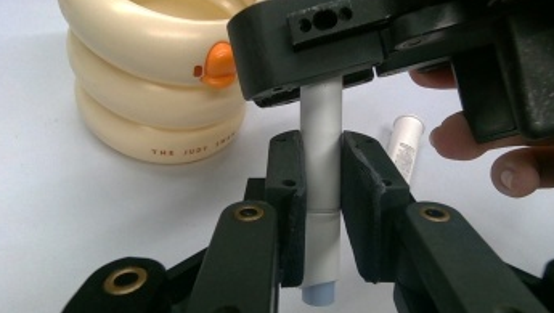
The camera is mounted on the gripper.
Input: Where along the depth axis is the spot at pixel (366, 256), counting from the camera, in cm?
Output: 8.2
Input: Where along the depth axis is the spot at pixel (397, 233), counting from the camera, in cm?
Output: 7.6
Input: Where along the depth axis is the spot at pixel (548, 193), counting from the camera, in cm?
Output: 32.8
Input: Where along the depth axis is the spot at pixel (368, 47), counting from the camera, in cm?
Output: 9.1
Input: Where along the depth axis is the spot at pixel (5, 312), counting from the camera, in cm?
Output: 15.3
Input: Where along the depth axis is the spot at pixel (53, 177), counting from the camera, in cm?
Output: 19.3
